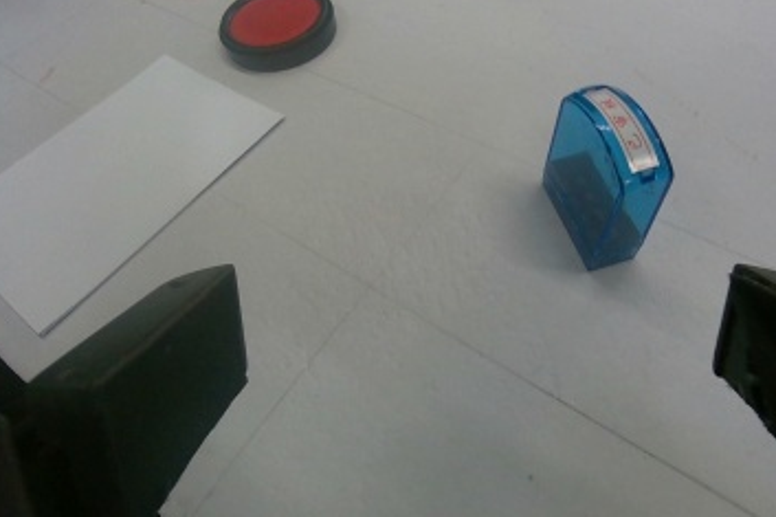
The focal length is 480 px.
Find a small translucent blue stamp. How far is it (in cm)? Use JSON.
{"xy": [610, 174], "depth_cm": 15.6}
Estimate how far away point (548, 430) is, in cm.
16.7
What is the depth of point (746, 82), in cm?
24.3
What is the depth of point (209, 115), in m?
0.263
